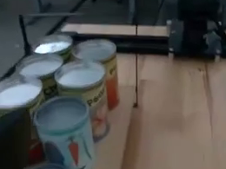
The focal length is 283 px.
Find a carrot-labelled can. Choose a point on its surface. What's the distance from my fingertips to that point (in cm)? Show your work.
Where the fingertips would meet: pixel (137, 125), depth: about 11.0 cm
Carrot-labelled can: pixel (63, 133), depth: about 30.7 cm
Ahead = object depth - fingertip depth = 30.7 - 11.0 = 19.7 cm
Right of the fingertips: about -6.2 cm
Down from the fingertips: about 4.4 cm
Distance = sqrt(ahead^2 + right^2 + down^2) = sqrt(19.7^2 + (-6.2)^2 + 4.4^2) = 21.1 cm
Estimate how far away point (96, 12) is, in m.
3.44
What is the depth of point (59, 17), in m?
3.45
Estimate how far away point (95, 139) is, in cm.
39.7
